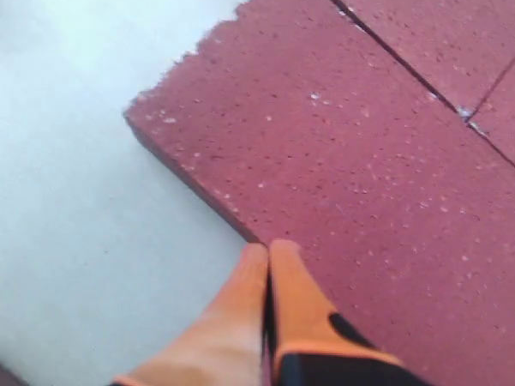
Question: Distance between end-effector fingertips and the second-row brick at (361, 171)? Reply in plain English.
Answer: approx 0.099 m

